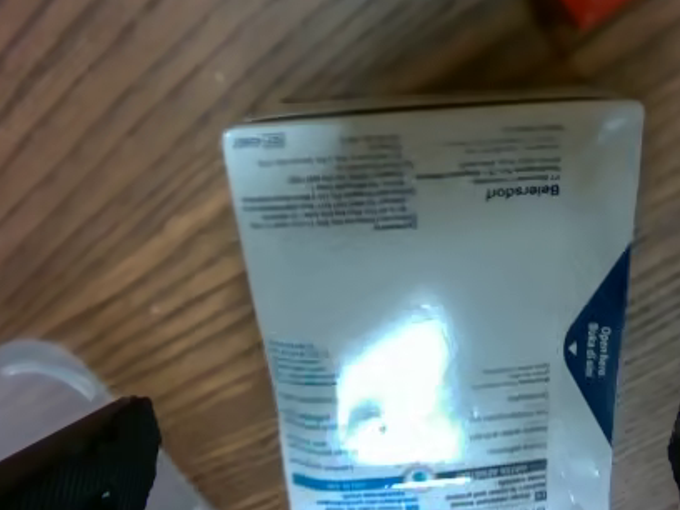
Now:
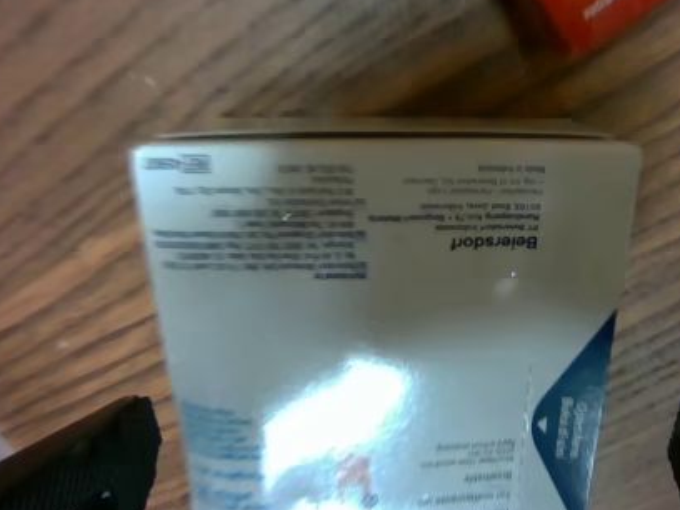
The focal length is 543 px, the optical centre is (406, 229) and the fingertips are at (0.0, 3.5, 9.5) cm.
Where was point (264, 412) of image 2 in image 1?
[337, 345]
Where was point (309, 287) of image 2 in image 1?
[370, 238]
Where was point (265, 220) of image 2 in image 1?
[332, 184]
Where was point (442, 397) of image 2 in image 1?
[484, 328]
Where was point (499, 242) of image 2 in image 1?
[527, 191]
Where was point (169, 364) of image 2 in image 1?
[256, 312]
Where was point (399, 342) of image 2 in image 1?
[446, 282]
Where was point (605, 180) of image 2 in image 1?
[611, 132]
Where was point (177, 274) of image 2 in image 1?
[262, 232]
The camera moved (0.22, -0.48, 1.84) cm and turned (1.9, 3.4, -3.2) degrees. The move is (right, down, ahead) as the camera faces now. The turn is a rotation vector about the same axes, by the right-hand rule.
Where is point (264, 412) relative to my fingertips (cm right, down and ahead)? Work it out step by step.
In image 1: (337, 345)
Lens distortion: small
Corrected for the turn = (337, 345) rotated by (-1.9, -3.4, 3.2) degrees = (296, 360)
Disparity in y = 360 - 412 = -52 px
Pixels from centre = 360 - 229 = 131 px
Depth = (focal length · move down - pixels from centre · move ahead) / disparity = (543 · (-0.48) - 131 · 1.84) / (-52) = (-260.64 - 241.04) / (-52) = -501.68 / (-52) = 9.6 cm
Right of the camera = (x - centre x) · depth / focal length = (264 - 406) · 9.6 / 543 = -2.5 cm
Down from the camera = (y - centre y) · depth / focal length = (412 - 229) · 9.6 / 543 = 3.2 cm
From the fingertips = (right, down, depth) - fingertips = (-2.5, 3.2, 9.6) - (0.0, 3.5, 9.5) = (-2.5, -0.3, 0.1) cm
Between the fingers? maybe
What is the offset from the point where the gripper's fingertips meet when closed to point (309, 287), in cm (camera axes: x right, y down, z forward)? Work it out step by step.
In image 1: (370, 238)
Lens distortion: small
Corrected for the turn = (370, 238) rotated by (-1.9, -3.4, 3.2) degrees = (336, 253)
Disparity in y = 253 - 287 = -34 px
Pixels from centre = 253 - 229 = 24 px
Depth = (focal length · move down - pixels from centre · move ahead) / disparity = (543 · (-0.48) - 24 · 1.84) / (-34) = (-260.64 - 44.16) / (-34) = -304.8 / (-34) = 9.0 cm
Right of the camera = (x - centre x) · depth / focal length = (309 - 406) · 9.0 / 543 = -1.6 cm
Down from the camera = (y - centre y) · depth / focal length = (287 - 229) · 9.0 / 543 = 1.0 cm
From the fingertips = (right, down, depth) - fingertips = (-1.6, 1.0, 9.0) - (0.0, 3.5, 9.5) = (-1.6, -2.5, -0.5) cm
Between the fingers? no
